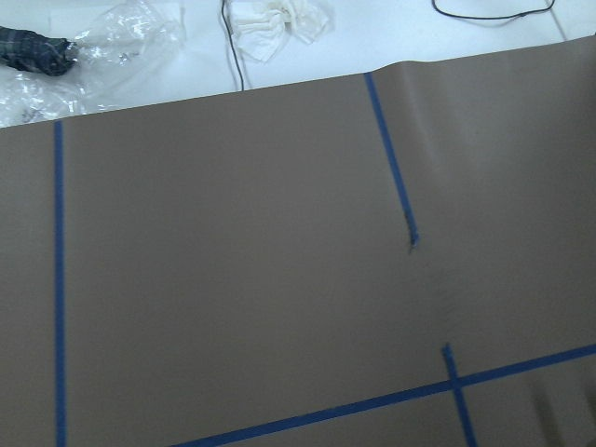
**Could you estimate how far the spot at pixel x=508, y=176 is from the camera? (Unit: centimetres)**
54.8

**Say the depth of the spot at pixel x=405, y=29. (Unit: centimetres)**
74.5

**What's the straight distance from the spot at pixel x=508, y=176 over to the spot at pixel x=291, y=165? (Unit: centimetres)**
27.6

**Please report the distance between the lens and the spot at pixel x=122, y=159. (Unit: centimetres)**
52.5

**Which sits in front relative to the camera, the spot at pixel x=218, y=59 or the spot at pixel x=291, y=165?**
spot at pixel x=291, y=165

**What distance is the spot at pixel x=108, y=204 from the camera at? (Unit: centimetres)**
50.6

